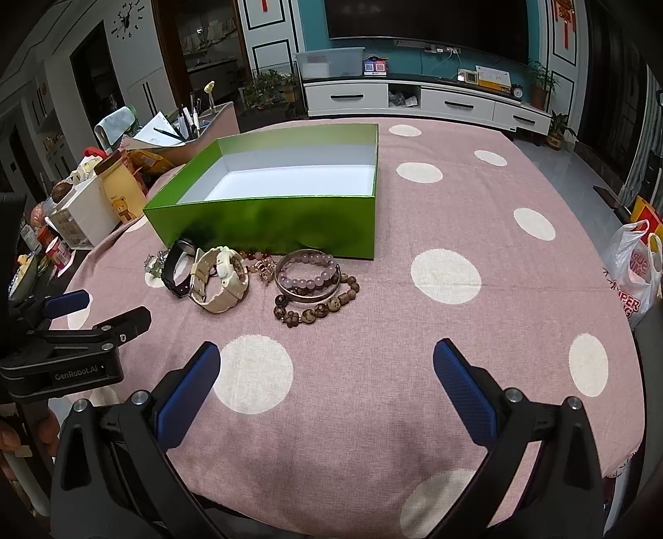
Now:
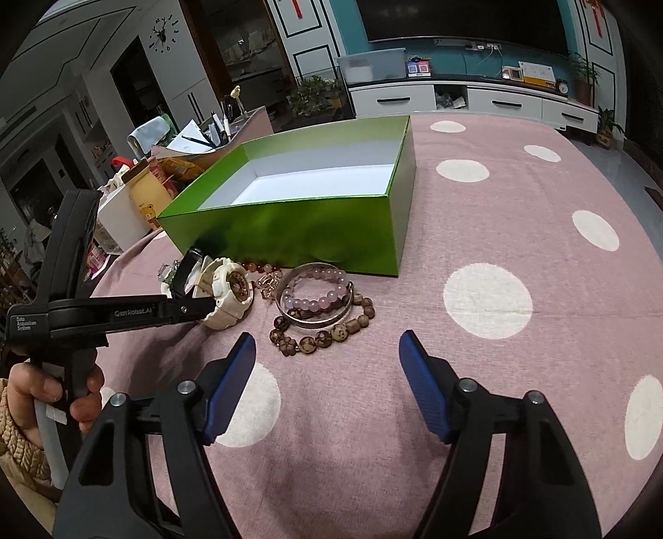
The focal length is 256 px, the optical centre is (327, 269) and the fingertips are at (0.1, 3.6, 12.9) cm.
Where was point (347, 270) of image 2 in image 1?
[334, 255]
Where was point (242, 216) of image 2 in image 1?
[233, 210]
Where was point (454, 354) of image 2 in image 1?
[425, 316]
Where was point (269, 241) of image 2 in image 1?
[258, 232]
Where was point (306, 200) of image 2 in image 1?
[295, 197]
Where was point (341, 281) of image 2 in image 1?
[331, 264]
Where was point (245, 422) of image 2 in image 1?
[263, 389]
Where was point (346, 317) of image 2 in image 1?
[337, 292]
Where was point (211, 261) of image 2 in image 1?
[204, 250]
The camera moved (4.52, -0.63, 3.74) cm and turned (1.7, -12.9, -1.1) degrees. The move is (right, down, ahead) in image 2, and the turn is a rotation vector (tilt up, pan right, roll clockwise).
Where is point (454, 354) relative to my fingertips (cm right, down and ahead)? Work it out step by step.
Match in image 1: (425, 316)
Lens distortion: too large to triangulate
Depth by eye ≈ 14.2 cm
Right of the camera ≈ 8.1 cm
Down from the camera ≈ 5.4 cm
From the fingertips = (right, down, depth) − fingertips = (8.1, 5.4, 14.2) − (0.1, 3.6, 12.9) = (8.0, 1.8, 1.3) cm
If I closed now, would that point be between the fingertips? no
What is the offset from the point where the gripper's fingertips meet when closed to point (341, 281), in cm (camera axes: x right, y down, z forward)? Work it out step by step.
Match in image 1: (331, 264)
Lens distortion: small
With the camera's turn undone = (331, 264) rotated by (-1.7, 12.9, 1.1) degrees = (390, 272)
Shift in x = 390 − 341 = 49 px
Pixels from centre = 390 − 327 = 63 px
Depth = (focal length × move right − pixels from centre × move ahead) / shift = (256 × 4.52 − 63 × 3.74) / 49 = (1157.12 − 235.62) / 49 = 921.5 / 49 = 18.8 cm
Right of the camera = (x − centre x) × depth / focal length = (341 − 327) × 18.8 / 256 = 1.0 cm
Down from the camera = (y − centre y) × depth / focal length = (281 − 269) × 18.8 / 256 = 0.9 cm
From the fingertips = (right, down, depth) − fingertips = (1.0, 0.9, 18.8) − (0.1, 3.6, 12.9) = (0.9, -2.7, 5.9) cm
If I closed now, would that point be between the fingertips? no
